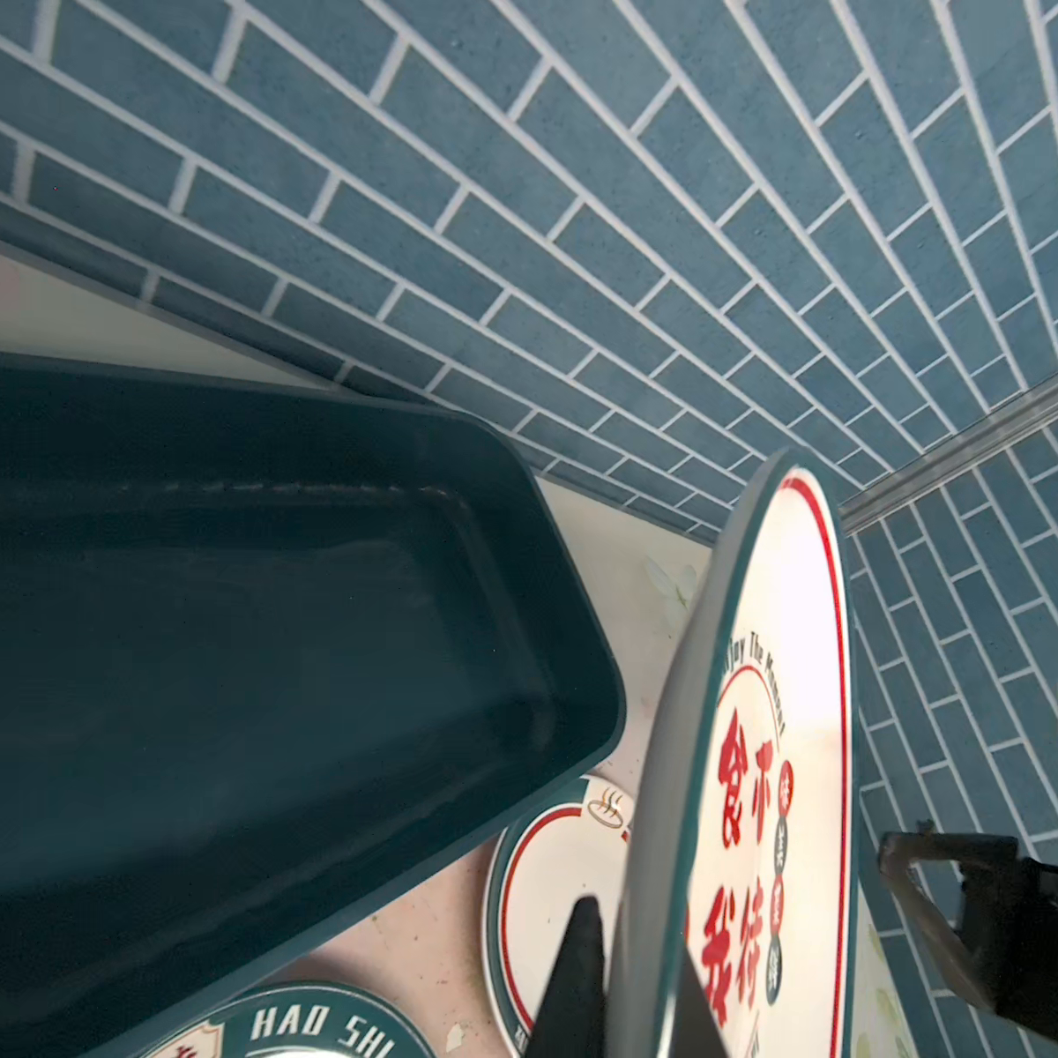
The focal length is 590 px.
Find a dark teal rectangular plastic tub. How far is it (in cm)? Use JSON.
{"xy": [202, 655], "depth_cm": 29.9}
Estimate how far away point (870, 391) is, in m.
0.636
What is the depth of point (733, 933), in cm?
14.0
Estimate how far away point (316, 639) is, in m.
0.347
